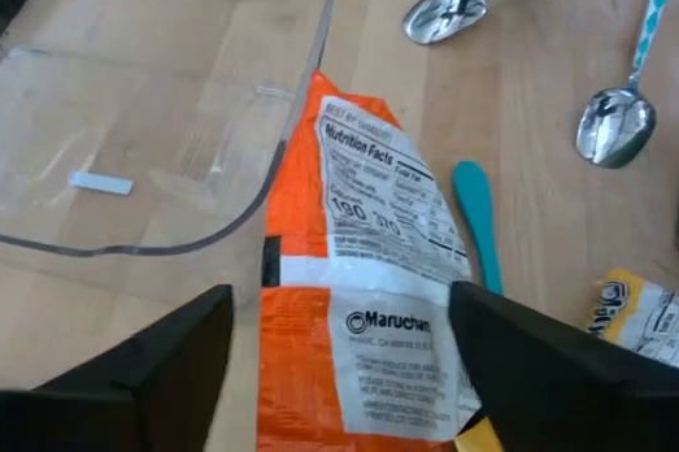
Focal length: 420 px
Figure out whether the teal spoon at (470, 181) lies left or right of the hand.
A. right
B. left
A
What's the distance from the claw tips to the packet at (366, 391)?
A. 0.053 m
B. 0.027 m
B
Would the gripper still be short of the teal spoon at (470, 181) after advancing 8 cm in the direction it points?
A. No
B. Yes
B
